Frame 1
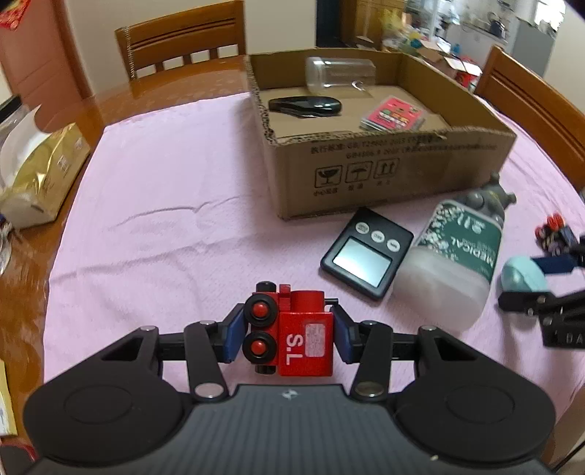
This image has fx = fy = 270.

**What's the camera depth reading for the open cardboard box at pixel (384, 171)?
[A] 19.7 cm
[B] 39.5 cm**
A

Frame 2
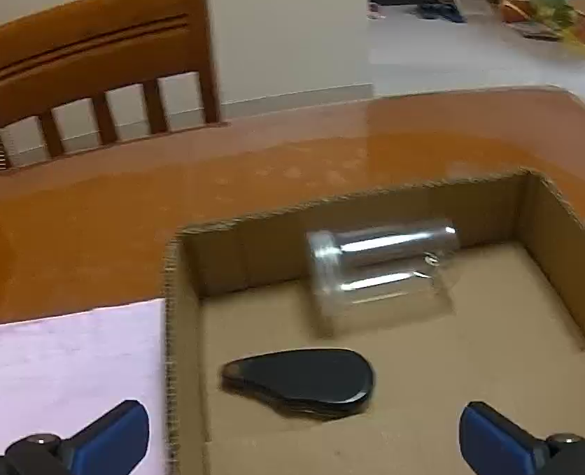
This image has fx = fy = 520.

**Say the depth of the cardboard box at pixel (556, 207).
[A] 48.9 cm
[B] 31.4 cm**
B

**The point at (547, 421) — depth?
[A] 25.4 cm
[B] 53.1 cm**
A

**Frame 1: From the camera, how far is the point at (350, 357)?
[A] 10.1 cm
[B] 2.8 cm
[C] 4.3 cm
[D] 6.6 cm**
A

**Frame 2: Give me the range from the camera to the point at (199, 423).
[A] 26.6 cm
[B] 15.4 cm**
A

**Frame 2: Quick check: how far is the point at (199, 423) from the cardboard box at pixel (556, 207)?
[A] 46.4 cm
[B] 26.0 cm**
B

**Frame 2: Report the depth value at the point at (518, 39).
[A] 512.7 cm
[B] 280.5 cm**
B

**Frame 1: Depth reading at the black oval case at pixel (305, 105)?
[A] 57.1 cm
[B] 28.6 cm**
B

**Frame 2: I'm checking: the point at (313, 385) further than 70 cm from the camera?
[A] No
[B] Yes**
A

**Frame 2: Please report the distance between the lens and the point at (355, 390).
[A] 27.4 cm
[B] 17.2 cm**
A

